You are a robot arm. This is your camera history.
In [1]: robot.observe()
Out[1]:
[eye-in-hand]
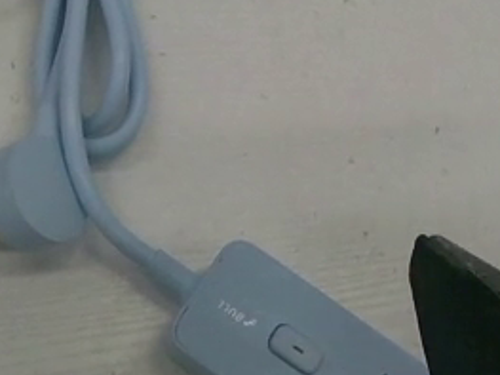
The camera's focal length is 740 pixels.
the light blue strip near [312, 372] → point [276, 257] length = 5 cm
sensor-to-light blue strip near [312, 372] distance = 24 cm
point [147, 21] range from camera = 30 cm
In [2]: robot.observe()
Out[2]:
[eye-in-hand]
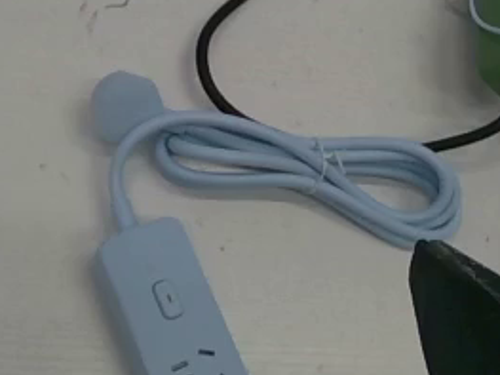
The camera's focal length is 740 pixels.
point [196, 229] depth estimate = 39 cm
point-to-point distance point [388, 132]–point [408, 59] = 6 cm
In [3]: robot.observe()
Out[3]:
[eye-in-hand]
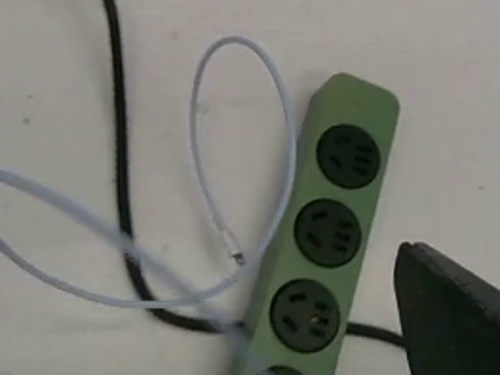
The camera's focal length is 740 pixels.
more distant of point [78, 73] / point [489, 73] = Point [489, 73]
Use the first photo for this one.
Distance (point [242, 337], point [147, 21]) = 14 cm
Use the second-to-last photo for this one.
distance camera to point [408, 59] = 47 cm
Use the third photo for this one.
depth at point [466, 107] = 47 cm
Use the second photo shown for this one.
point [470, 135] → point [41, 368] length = 28 cm
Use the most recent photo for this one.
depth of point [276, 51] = 44 cm
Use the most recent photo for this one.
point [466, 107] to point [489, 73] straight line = 3 cm
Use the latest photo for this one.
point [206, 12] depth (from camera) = 44 cm
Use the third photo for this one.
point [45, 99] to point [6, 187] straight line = 5 cm
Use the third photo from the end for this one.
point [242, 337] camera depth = 24 cm
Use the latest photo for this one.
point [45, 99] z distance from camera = 40 cm
